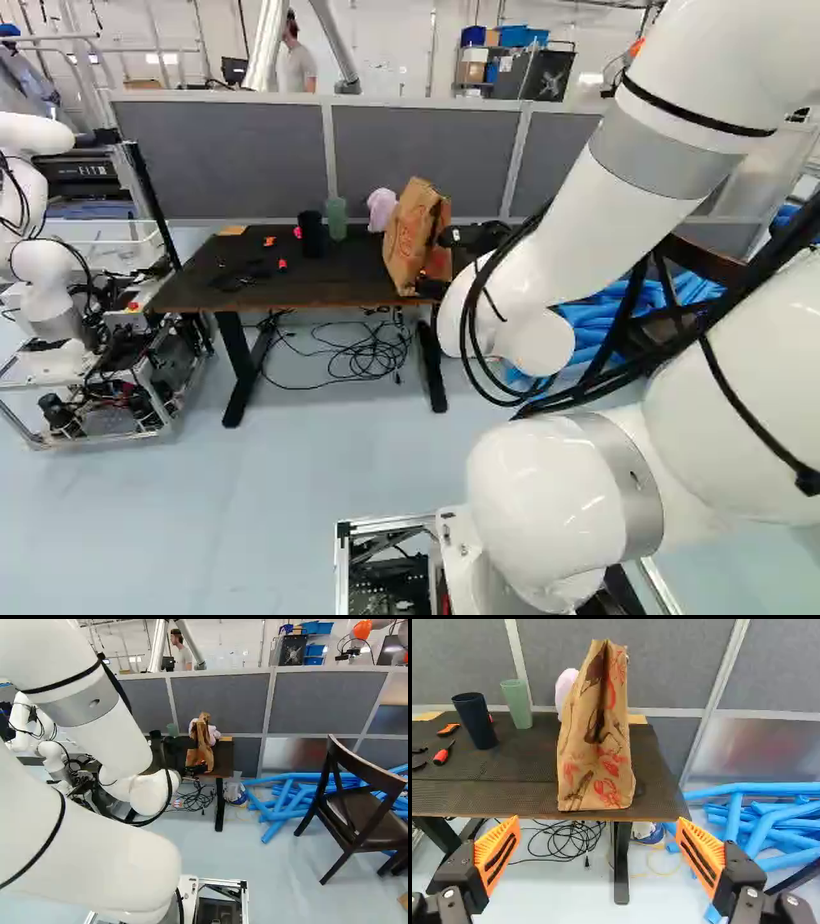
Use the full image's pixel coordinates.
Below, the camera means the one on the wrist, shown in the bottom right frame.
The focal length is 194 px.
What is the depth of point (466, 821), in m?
1.244
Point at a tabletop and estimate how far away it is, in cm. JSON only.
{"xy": [428, 787], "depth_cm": 52.5}
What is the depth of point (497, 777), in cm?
55.6
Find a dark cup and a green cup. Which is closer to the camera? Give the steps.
Dark cup: pixel (475, 721), depth: about 60.4 cm
Green cup: pixel (517, 702), depth: about 70.8 cm
Compare the depths: 60.4 < 70.8
Answer: dark cup
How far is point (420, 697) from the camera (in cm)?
96.8
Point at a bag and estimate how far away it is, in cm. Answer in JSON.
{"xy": [595, 742], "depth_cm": 36.7}
